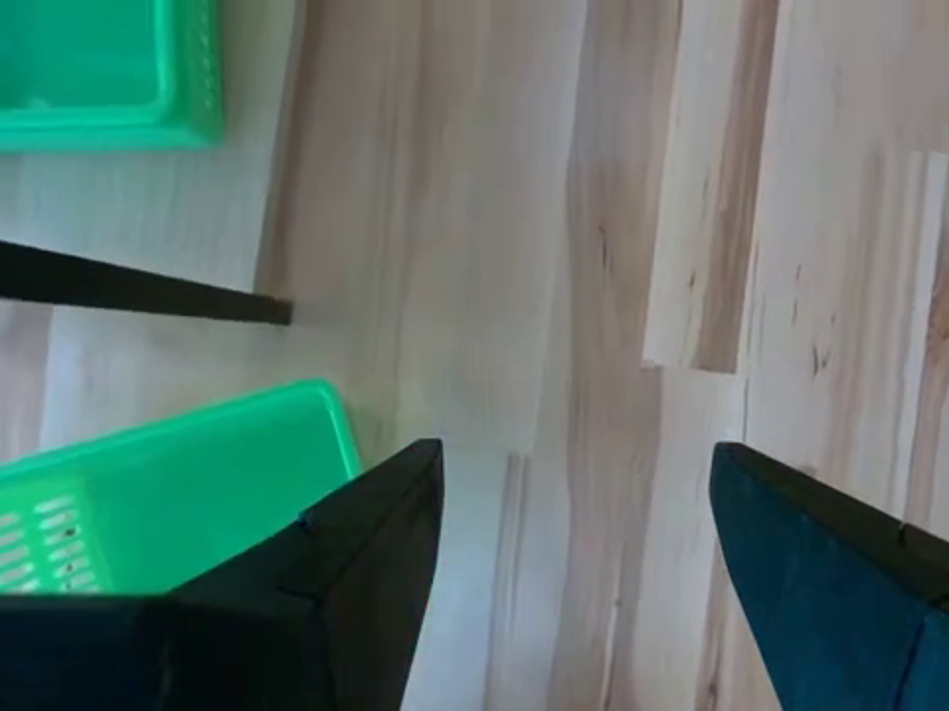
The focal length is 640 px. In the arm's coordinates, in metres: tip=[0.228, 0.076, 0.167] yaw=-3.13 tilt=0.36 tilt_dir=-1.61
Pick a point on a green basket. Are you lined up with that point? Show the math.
Green basket: at (129, 510)
Spot straight below the gripper: (550, 405)
Error right in the picture ≈ -0.190 m
Error up in the picture ≈ -0.046 m
Picture right, in the arm's axes = (cos(yaw), sin(yaw)) = (cos(-3.13), sin(-3.13)) = (-1.000, -0.012)
Picture up, in the arm's axes = (-sin(yaw), cos(yaw)) = (0.012, -1.000)
Move = error right × picture right + error up × picture up = -0.190 × (-1.000, -0.012) + (-0.046) × (0.012, -1.000) = (0.189, 0.048) m
Goal = tip + move = (0.228, 0.076) + (0.189, 0.048) = (0.417, 0.124) m
Distance to move = √(0.189² + 0.048²) = 0.195 m
Lined up (within 0.02 m)? 0.195 ≥ 0.02, so no
